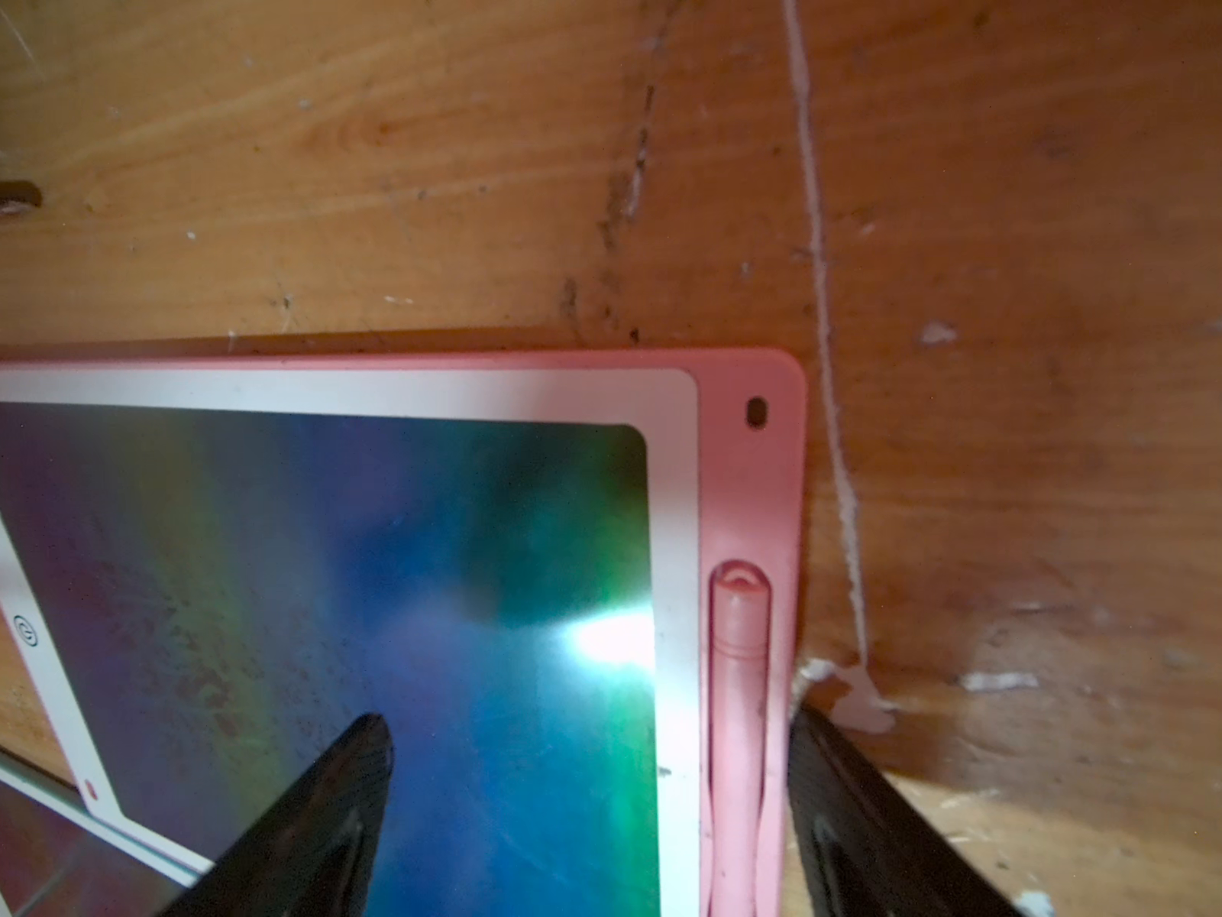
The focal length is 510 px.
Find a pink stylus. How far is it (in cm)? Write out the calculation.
Position in the image: (740, 675)
Endpoints: (707, 737), (766, 738)
Span in pixels = sqrt((766 - 707)^2 + (738 - 737)^2) = 59 px
True span: about 1.1 cm
Distance = focal length * true span / span in pixels = 510 * 1.1 / 59 = 9.5 cm
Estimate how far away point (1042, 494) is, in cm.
7.2
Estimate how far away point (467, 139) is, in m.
0.088
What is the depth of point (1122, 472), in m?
0.068
